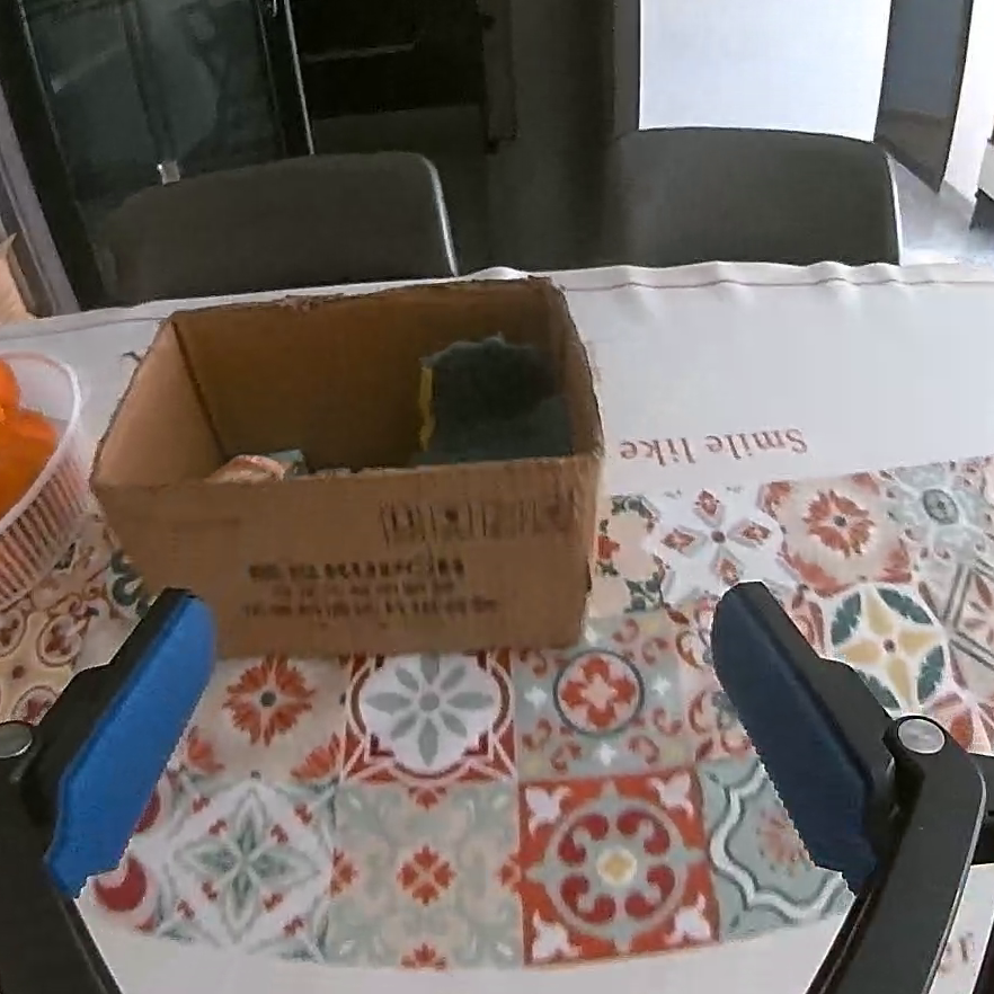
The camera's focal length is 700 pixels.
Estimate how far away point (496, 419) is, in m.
0.39
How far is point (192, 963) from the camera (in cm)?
24.0
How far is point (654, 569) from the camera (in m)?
0.41
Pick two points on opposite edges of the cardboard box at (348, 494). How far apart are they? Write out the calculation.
True span ≈ 19.9 cm
Opposite edges: (340, 296), (355, 651)
Span in pixels = sqrt((355 - 340)^2 + (651 - 296)^2) = 355 px
